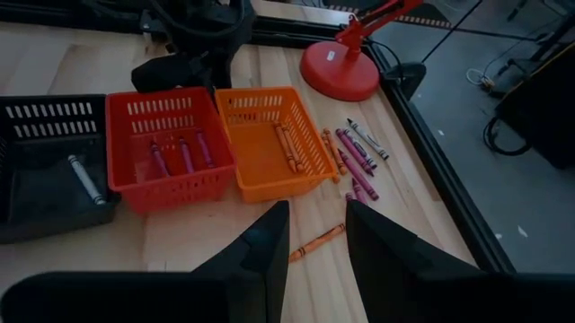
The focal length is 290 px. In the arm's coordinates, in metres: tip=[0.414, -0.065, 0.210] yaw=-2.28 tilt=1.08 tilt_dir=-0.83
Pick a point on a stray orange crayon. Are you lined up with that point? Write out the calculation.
Stray orange crayon: at (316, 242)
Spot straight below the gripper: below the picture
Offset right in the picture: about 0.065 m
Offset up in the picture: about 0.090 m
Picture right, in the arm's axes = (cos(yaw), sin(yaw)) = (cos(-2.28), sin(-2.28)) = (-0.651, -0.759)
Picture up, in the arm's axes = (-sin(yaw), cos(yaw)) = (0.759, -0.651)
Move = offset right * picture right + offset up * picture up = 0.065 * (-0.651, -0.759) + 0.090 * (0.759, -0.651) = (0.026, -0.108) m
Goal = tip + move = (0.414, -0.065) + (0.026, -0.108) = (0.440, -0.173) m
Length of the move = sqrt(0.026^2 + (-0.108)^2) = 0.111 m
Lined up (within 0.02 m)? 0.111 >= 0.02, so no
